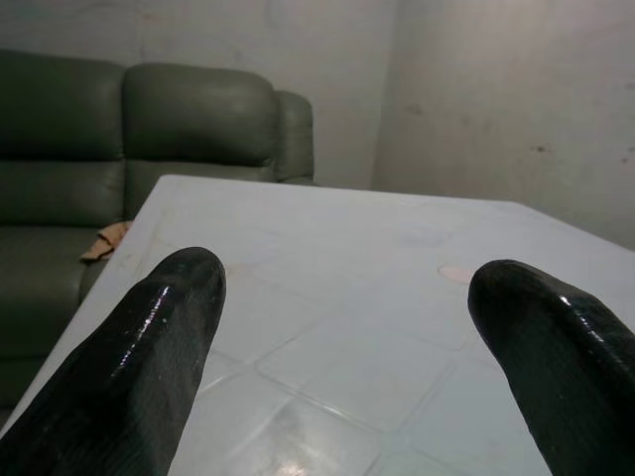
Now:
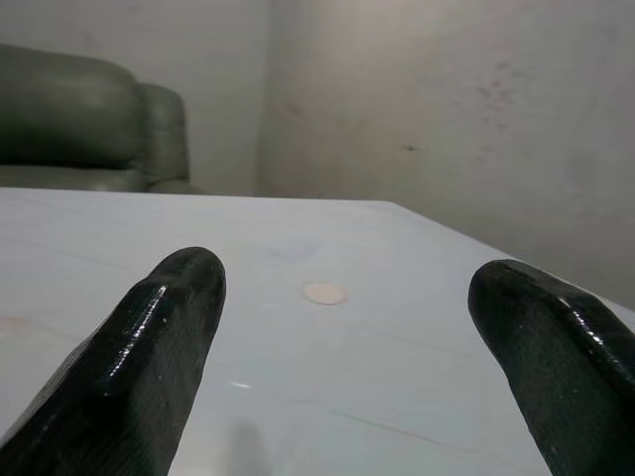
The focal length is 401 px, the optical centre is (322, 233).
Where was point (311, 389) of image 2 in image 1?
[457, 344]
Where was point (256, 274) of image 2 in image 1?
[397, 255]
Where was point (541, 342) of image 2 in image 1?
on the gripper
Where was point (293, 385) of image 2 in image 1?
[442, 339]
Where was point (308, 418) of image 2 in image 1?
[458, 364]
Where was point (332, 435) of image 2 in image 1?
[480, 379]
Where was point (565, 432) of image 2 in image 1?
on the gripper
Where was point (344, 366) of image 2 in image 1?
hidden
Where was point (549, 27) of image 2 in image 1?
out of view
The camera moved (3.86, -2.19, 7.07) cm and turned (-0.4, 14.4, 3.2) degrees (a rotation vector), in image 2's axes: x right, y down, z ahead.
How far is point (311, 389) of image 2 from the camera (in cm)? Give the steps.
Match in image 1: (457, 344)
Lens distortion: small
With the camera's turn undone = (457, 344) rotated by (0.4, -14.4, -3.2) degrees = (357, 331)
Disparity in y = 331 - 389 = -58 px
Pixels from centre = 331 - 233 = 98 px
Depth = (focal length * move down - pixels from centre * move ahead) / disparity = (401 * (-2.19) - 98 * 7.07) / (-58) = (-878.19 - 692.86) / (-58) = -1571.05 / (-58) = 27.1 cm
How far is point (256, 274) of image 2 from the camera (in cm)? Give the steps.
Match in image 1: (397, 255)
Lens distortion: small
With the camera's turn undone = (397, 255) rotated by (0.4, -14.4, -3.2) degrees = (296, 251)
Disparity in x = 296 - 256 = 40 px
Pixels from centre = 296 - 322 = -26 px
Depth = (focal length * move right - pixels from centre * move ahead) / disparity = (401 * 3.86 - (-26) * 7.07) / 40 = (1547.86 - (-183.82)) / 40 = 1731.68 / 40 = 43.3 cm
